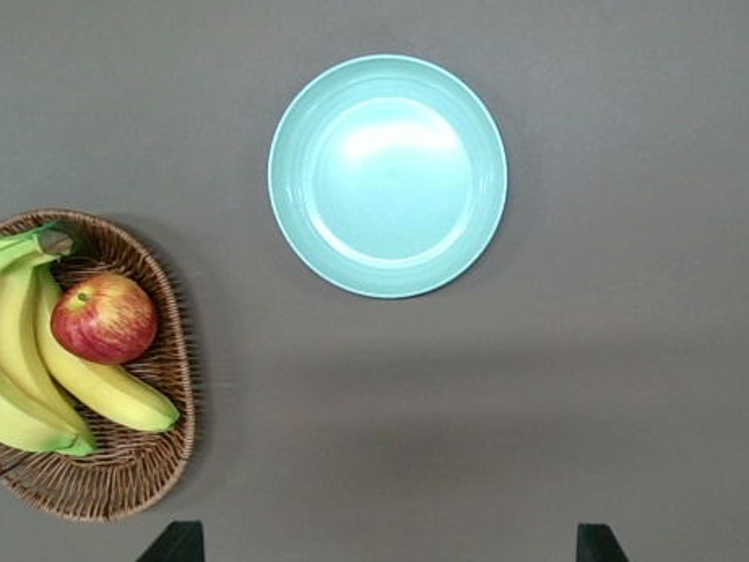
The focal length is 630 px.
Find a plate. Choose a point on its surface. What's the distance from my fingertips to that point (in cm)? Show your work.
Where the fingertips would meet: pixel (392, 537), depth ~ 16.4 cm
Plate: pixel (385, 158), depth ~ 53.5 cm
Forward = object depth - fingertip depth = 53.5 - 16.4 = 37.1 cm
Right of the fingertips ~ -2.9 cm
Down from the fingertips ~ -18.2 cm
Distance = sqrt(forward**2 + right**2 + down**2) = sqrt(37.1**2 + (-2.9)**2 + (-18.2)**2) = 41.4 cm
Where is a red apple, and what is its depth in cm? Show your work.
Position in the image: (104, 317)
Edges: (73, 288), (139, 354)
Apparent span = sqrt((139 - 73)**2 + (354 - 288)**2) = 93 px
Actual span ~ 7.4 cm
Depth = focal length * actual span / apparent span = 630 * 7.4 / 93 = 50.1 cm
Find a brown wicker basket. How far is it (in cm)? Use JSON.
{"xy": [132, 466], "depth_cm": 57.3}
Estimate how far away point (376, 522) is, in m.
0.59
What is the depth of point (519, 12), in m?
0.52
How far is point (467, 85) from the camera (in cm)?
53.0
